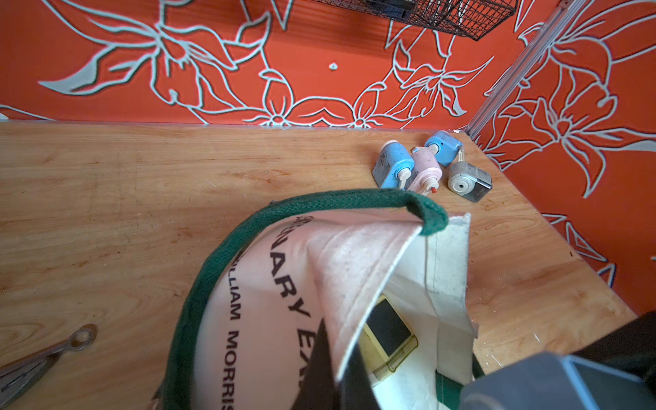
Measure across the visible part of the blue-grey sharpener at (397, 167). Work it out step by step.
True size ≈ 7.6 cm
Endpoints: (377, 160), (411, 173)
Size in pixels = √((411 - 377)² + (173 - 160)²) = 36 px
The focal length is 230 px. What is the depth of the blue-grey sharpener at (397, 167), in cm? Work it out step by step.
Depth = focal length × true size / size in pixels = 230 × 7.6 / 36 = 48.6 cm
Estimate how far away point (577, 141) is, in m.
0.589
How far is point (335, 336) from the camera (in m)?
0.073
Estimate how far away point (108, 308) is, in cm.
26.7
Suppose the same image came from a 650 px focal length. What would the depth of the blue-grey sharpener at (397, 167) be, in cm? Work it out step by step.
Depth = focal length × true size / size in pixels = 650 × 7.6 / 36 = 137.2 cm
